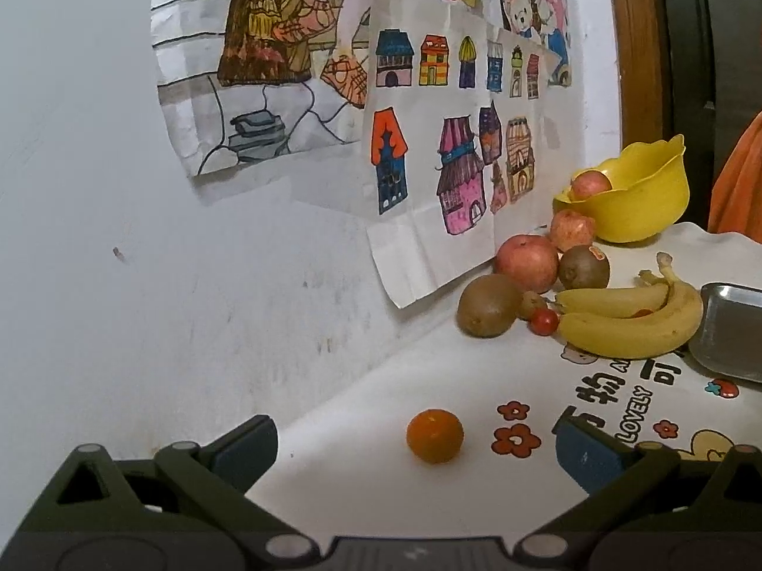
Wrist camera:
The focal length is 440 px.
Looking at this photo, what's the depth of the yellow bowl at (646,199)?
49.7 centimeters
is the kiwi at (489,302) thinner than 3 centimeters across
No
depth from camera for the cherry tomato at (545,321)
37.1 centimeters
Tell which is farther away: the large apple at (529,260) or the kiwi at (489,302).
The large apple
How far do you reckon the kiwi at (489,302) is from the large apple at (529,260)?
9.5 centimeters
